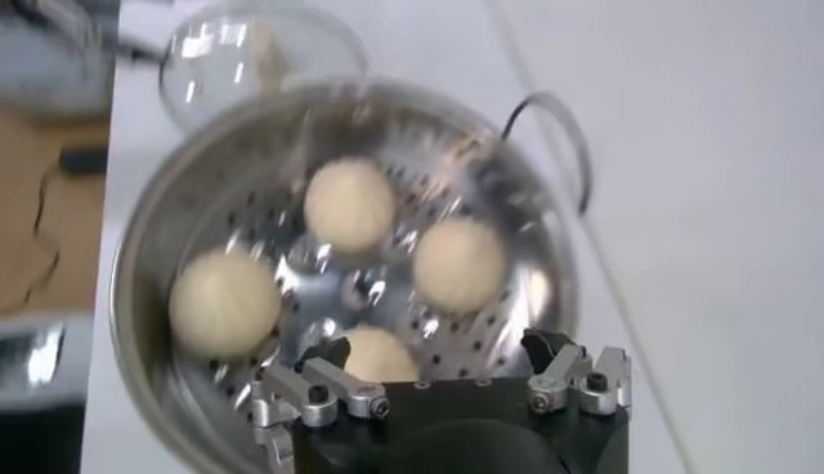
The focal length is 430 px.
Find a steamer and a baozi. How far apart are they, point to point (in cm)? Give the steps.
Steamer: at (142, 259), depth ≈ 27.2 cm
Baozi: at (349, 204), depth ≈ 32.9 cm
Gap in the image plane ≈ 13.2 cm
Depth gap = 32.9 - 27.2 = 5.7 cm
Total distance = sqrt(gap in the image plane^2 + depth gap^2) = sqrt(13.2^2 + 5.7^2) = 14.4 cm
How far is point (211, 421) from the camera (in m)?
0.281
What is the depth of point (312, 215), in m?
0.337
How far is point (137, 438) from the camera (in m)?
0.401
